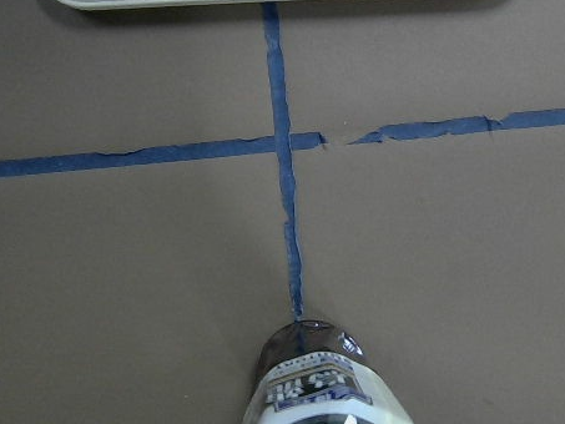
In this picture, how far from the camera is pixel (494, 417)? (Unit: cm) 34.1 cm
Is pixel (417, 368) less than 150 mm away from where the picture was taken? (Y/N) N
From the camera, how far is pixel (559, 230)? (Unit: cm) 34.6 cm
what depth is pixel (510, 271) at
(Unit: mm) 345 mm
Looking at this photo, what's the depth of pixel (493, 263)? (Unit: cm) 34.5 cm
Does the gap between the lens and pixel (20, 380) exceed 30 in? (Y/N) N
